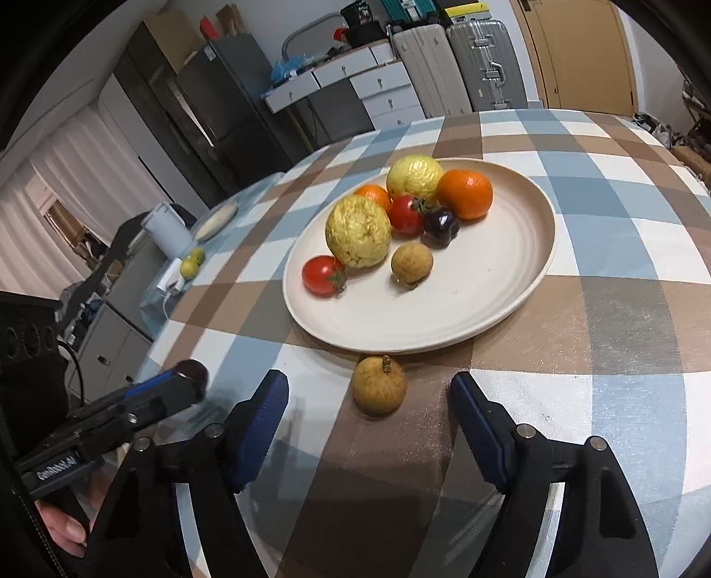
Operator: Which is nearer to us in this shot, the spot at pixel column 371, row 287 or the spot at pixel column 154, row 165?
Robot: The spot at pixel column 371, row 287.
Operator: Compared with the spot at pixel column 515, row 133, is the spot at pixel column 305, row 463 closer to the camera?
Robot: Yes.
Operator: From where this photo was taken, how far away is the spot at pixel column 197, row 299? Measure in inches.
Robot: 13.2 in.
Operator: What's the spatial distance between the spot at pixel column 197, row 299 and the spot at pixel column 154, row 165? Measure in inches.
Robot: 132.6 in.
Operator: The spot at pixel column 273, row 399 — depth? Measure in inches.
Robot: 4.0 in.
